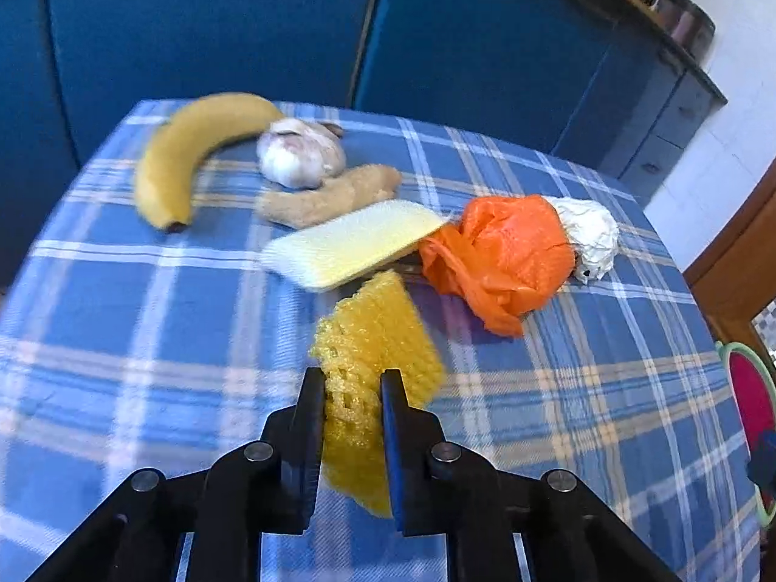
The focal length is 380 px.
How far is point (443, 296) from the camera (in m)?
0.201
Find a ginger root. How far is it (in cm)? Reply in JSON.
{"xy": [359, 186], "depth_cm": 21.3}
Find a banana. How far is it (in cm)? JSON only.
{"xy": [214, 121], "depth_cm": 22.5}
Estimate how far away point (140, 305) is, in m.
0.161
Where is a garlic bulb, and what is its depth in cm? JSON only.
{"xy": [298, 154], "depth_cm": 21.2}
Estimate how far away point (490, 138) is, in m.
0.341
